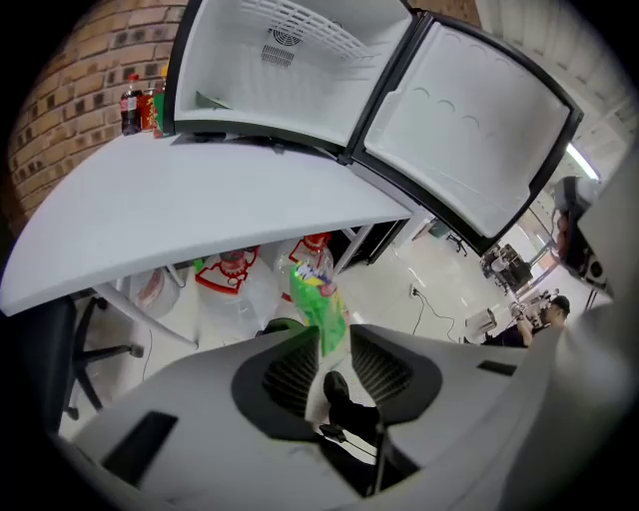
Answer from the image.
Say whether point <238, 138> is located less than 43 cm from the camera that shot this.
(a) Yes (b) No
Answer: a
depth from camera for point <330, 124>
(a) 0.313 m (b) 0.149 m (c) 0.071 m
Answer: a
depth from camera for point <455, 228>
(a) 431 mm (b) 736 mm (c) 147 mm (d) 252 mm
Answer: d
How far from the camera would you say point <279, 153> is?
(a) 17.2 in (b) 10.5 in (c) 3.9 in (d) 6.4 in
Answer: b
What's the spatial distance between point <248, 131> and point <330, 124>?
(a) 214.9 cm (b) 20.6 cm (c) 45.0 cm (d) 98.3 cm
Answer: b
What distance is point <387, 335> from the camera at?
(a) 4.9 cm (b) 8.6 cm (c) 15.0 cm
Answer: b
